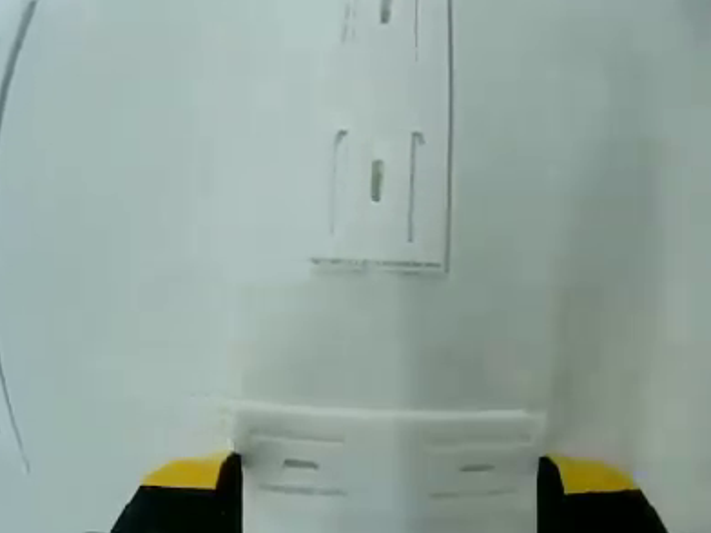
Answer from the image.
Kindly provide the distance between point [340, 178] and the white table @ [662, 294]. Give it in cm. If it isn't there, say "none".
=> 12.3 cm
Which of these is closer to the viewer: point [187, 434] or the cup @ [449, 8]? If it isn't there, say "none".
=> none
